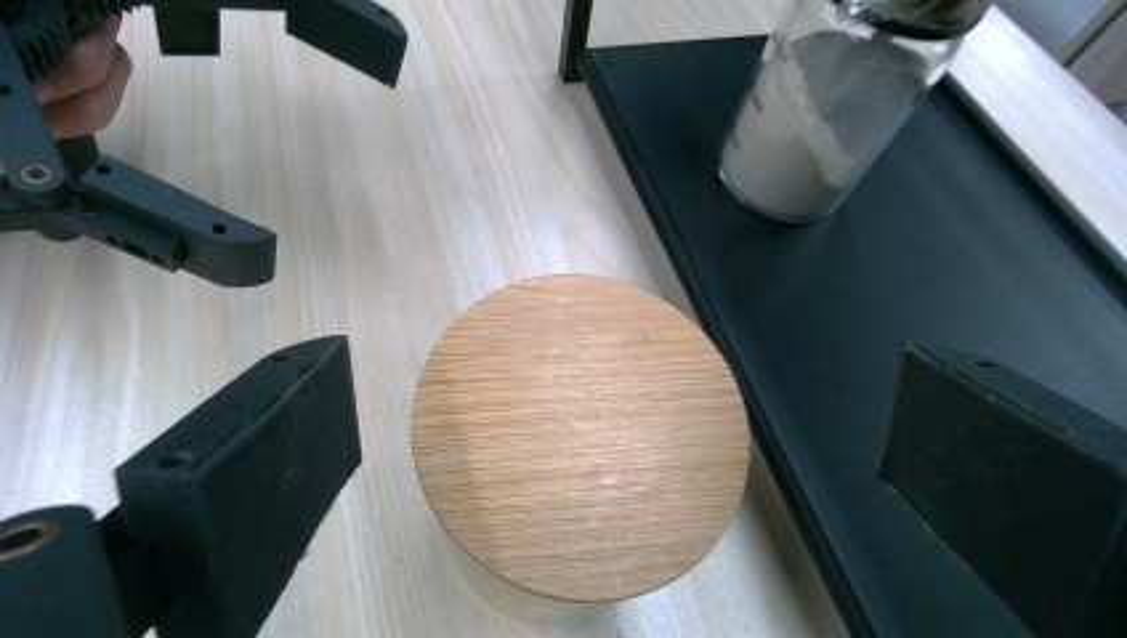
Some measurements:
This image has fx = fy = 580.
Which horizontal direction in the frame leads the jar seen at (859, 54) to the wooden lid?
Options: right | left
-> left
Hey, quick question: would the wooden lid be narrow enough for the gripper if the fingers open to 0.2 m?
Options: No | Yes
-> Yes
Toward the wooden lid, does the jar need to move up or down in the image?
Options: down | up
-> down
